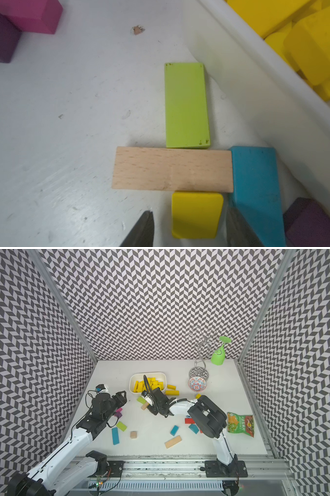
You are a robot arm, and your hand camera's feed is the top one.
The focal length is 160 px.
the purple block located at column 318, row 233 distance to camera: 8.4 centimetres.
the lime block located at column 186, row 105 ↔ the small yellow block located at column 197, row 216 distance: 6.3 centimetres.
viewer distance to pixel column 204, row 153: 10.0 centimetres.
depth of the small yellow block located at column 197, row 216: 9.1 centimetres.
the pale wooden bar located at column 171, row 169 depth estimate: 9.9 centimetres.
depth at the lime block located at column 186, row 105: 11.1 centimetres.
